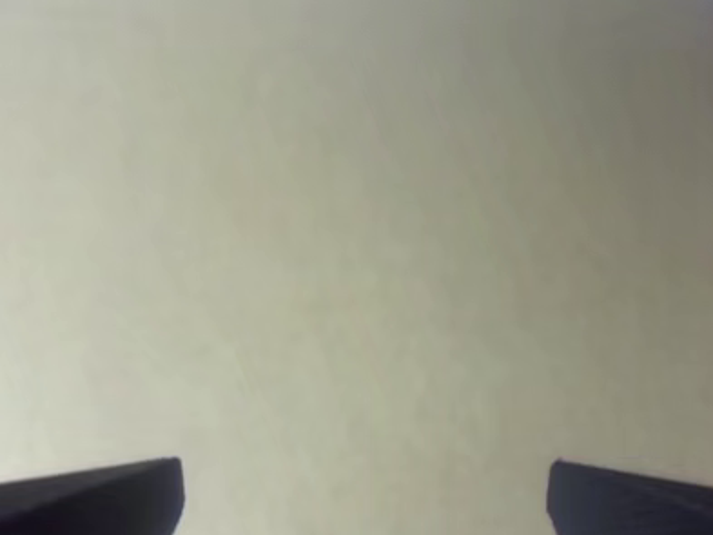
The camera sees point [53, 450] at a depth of 0.235 metres.
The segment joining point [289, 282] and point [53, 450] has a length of 0.133 metres.
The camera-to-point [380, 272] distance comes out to 0.314 metres.
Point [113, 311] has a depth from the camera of 0.261 metres.
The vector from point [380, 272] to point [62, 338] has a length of 0.156 metres.
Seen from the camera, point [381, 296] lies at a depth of 0.311 metres.
